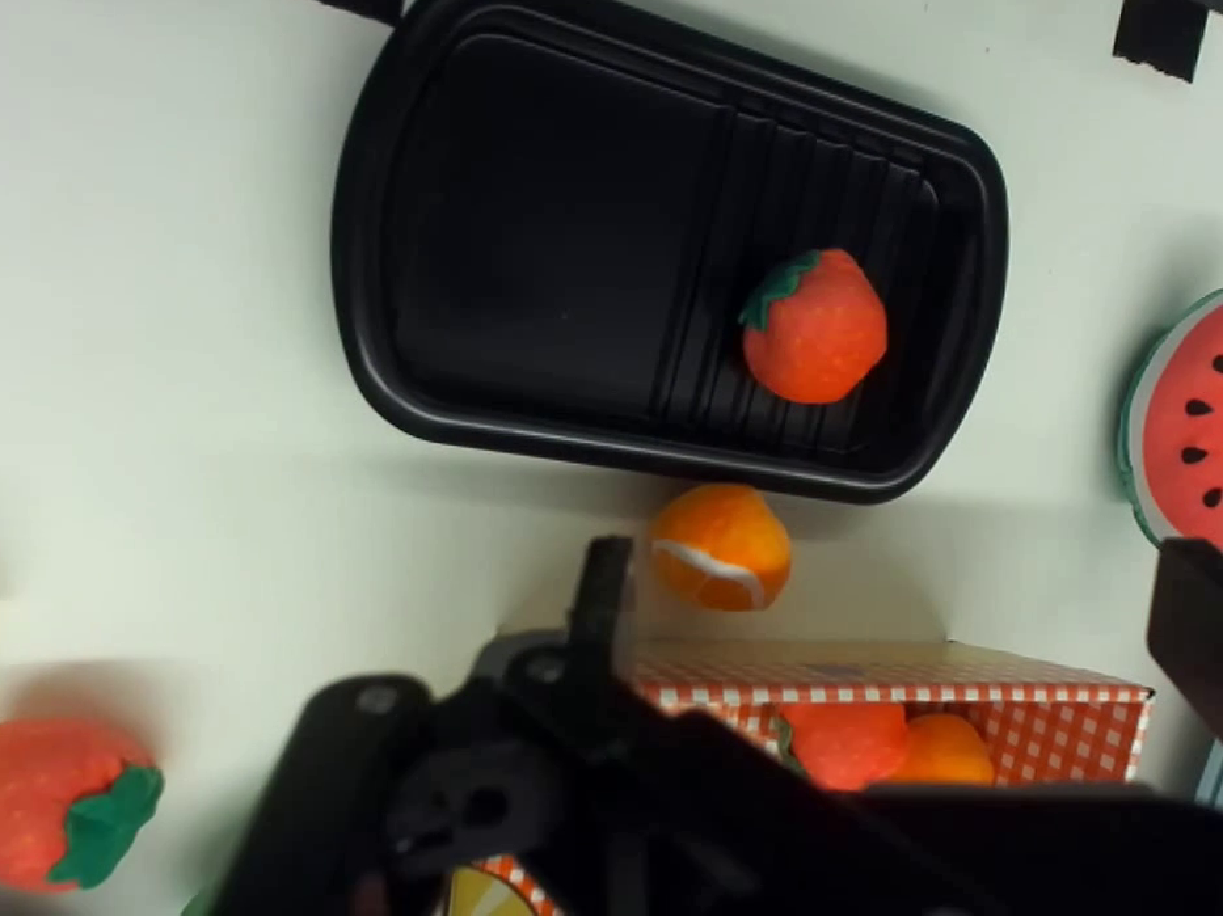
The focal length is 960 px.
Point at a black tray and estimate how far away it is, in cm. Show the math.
Position in the image: (544, 262)
Edges: (334, 185), (1005, 283)
Size in the image = sqrt((1005 - 334)**2 + (283 - 185)**2) = 678 px
Actual size ~ 25.4 cm
Depth = focal length * actual size / size in the image = 960 * 25.4 / 678 = 36.0 cm
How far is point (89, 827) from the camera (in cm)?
29.7
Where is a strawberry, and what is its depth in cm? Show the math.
Position in the image: (817, 328)
Edges: (759, 384), (867, 277)
Size in the image = sqrt((867 - 759)**2 + (384 - 277)**2) = 152 px
Actual size ~ 5.5 cm
Depth = focal length * actual size / size in the image = 960 * 5.5 / 152 = 34.7 cm
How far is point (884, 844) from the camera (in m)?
0.08
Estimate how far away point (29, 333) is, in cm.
29.6
